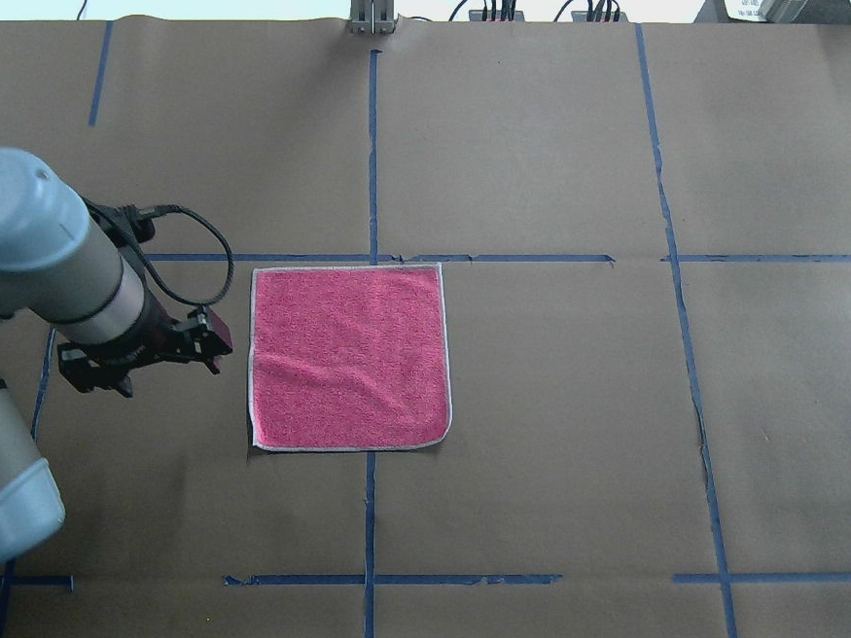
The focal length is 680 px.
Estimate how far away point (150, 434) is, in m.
0.813
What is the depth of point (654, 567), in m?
0.764
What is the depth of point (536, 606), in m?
0.748
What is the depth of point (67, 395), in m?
0.827
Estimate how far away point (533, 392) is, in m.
0.833
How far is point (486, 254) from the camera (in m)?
0.899
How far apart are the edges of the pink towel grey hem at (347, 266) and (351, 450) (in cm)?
24.1
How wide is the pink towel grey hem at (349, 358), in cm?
24.7
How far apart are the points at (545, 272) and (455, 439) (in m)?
0.254
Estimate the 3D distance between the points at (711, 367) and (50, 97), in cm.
97.9
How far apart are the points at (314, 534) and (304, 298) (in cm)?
29.2
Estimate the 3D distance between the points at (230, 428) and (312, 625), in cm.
24.4
